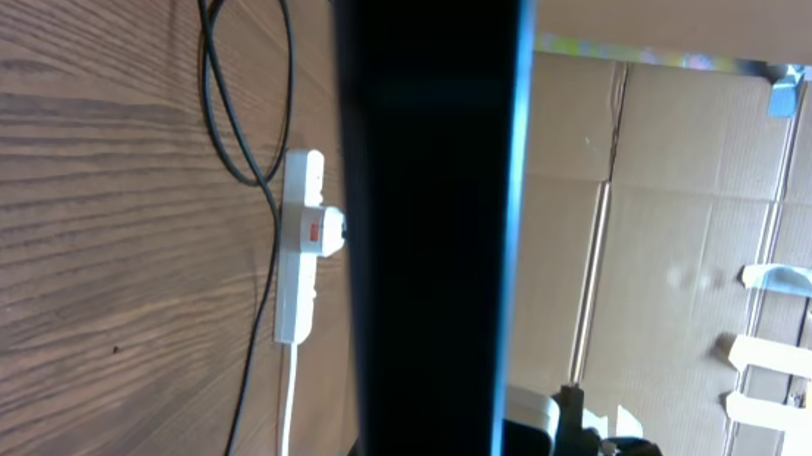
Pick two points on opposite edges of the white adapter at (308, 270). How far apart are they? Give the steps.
Actual size ≈ 20.4 cm
Endpoints: (305, 338), (316, 150)
Size in pixels = sqrt((316 - 305)^2 + (338 - 150)^2) = 188 px
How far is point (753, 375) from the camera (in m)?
0.892
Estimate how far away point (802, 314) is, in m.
0.869
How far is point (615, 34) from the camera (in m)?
0.743
